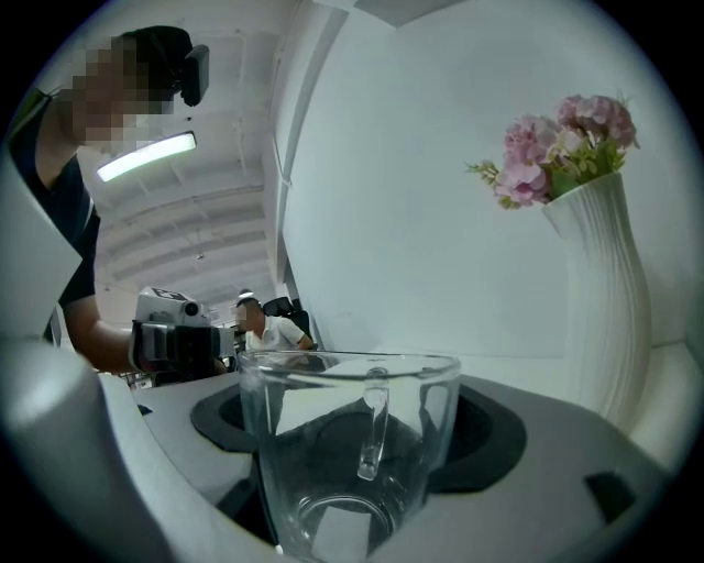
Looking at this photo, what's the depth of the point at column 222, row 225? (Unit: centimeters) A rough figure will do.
310 centimeters
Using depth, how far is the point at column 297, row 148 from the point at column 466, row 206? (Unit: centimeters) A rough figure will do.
126 centimeters
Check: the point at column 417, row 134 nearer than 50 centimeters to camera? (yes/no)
yes
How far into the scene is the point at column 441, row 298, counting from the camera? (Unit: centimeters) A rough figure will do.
38 centimeters
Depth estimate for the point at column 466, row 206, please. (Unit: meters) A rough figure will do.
0.28 meters
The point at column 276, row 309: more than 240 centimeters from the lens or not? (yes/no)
no
